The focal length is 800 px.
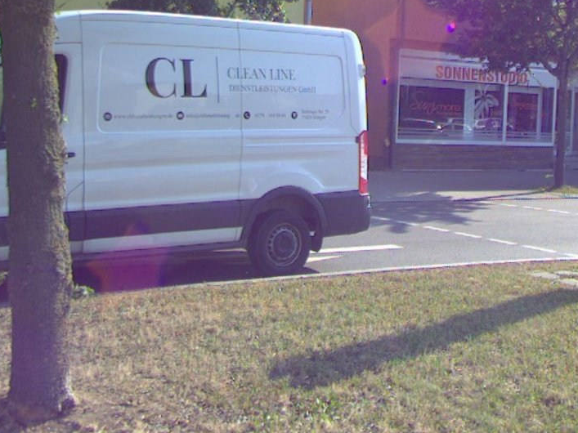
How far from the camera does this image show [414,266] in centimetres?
779

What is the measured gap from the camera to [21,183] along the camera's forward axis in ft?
11.2

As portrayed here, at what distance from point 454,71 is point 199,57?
18.2 metres

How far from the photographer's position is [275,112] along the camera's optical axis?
7.74 metres

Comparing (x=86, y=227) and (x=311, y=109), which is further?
(x=311, y=109)

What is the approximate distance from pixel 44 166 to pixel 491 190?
1573 cm

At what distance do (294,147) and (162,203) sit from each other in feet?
4.92

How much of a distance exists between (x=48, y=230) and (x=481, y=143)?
2288 cm

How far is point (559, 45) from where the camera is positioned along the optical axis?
1997cm

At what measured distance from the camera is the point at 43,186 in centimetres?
347

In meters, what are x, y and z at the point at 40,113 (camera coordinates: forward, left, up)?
(3.45, 1.06, 0.43)

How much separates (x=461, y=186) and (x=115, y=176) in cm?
1287

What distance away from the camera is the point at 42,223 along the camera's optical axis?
11.6 ft

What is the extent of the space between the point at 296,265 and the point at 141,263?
1585 mm

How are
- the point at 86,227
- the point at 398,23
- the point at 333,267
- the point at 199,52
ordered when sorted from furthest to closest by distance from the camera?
the point at 398,23, the point at 333,267, the point at 199,52, the point at 86,227

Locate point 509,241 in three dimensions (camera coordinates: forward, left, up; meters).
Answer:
(10.20, -2.79, -0.30)

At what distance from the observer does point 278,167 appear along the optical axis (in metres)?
7.78

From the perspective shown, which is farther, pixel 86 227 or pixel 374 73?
pixel 374 73

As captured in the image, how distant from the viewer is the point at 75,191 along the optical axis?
6.77m

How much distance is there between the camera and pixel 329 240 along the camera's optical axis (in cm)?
819

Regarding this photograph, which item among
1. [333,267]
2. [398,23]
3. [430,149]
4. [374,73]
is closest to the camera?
[333,267]

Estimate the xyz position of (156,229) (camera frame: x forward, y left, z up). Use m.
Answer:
(7.26, 1.17, -0.10)

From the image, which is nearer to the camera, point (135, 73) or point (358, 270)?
point (135, 73)
